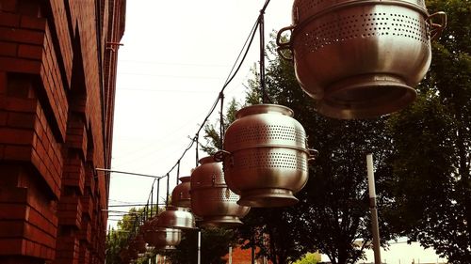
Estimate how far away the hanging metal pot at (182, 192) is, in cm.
504.3
